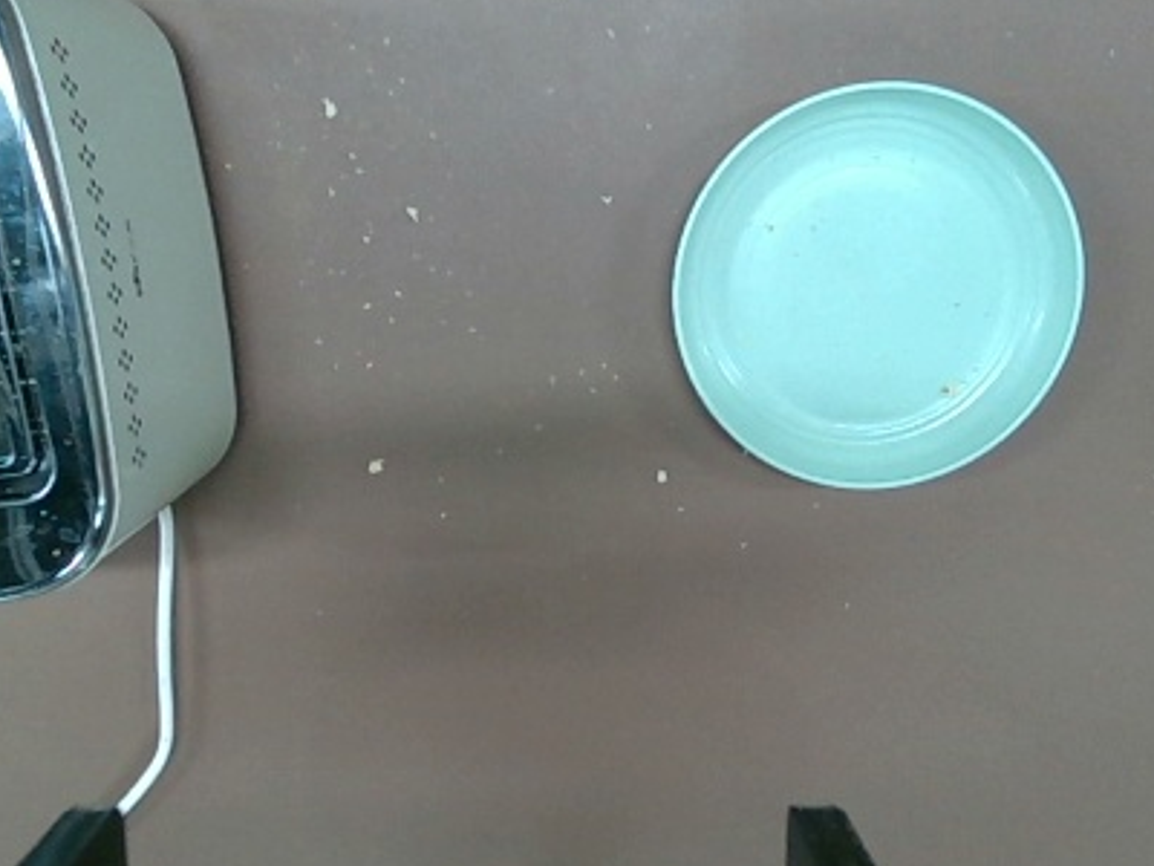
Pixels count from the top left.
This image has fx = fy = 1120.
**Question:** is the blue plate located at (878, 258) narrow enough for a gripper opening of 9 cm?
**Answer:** No

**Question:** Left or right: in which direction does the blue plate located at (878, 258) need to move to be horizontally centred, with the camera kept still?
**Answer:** Left

